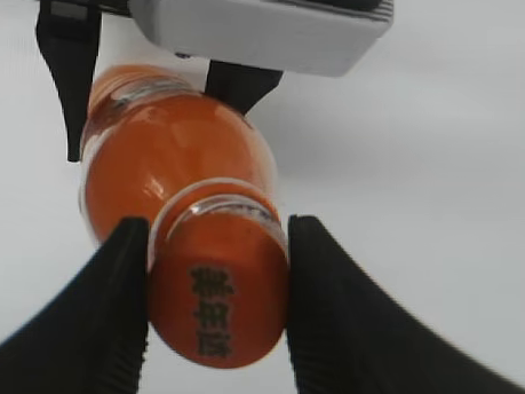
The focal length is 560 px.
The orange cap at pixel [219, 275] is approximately 2.7 cm in width.
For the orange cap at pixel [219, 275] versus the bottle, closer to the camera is the orange cap.
